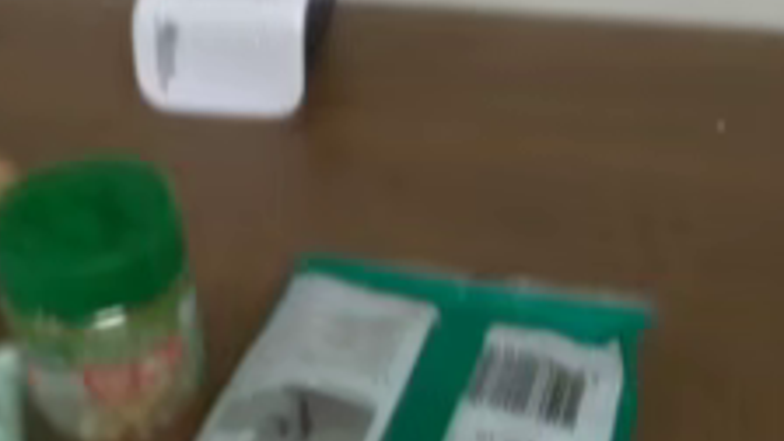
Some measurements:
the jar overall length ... 9.6 cm
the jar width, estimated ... 6.2 cm
